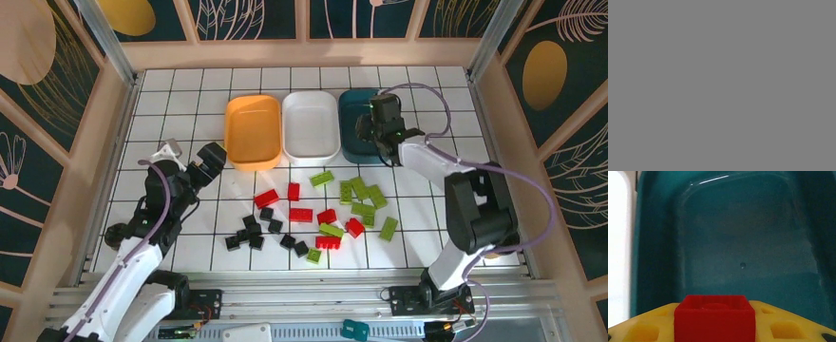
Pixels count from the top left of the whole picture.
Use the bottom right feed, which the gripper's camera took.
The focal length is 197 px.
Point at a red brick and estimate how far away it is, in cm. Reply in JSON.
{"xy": [714, 323], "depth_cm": 6.3}
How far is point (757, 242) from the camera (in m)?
0.200
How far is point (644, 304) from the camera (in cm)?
15.3
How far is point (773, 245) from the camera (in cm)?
19.4
